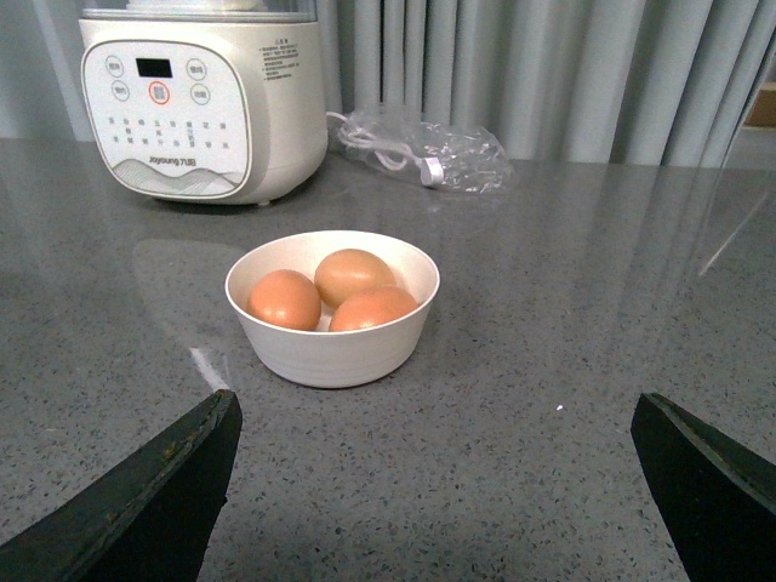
Q1. How far left or right of the fingertips is the egg located at <284, 300> (centimeters)?
A1. left by 6.5

